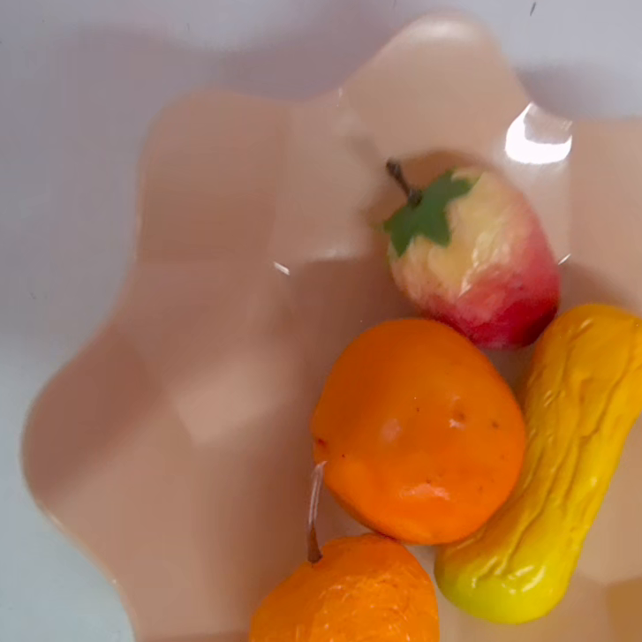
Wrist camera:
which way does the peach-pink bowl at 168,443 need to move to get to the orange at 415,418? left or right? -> Right
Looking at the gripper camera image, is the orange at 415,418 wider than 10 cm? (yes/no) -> No
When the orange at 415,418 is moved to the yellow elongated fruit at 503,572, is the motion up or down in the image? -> Down
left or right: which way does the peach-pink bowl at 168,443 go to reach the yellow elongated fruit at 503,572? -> Right
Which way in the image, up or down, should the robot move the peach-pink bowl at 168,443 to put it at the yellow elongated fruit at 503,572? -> Down
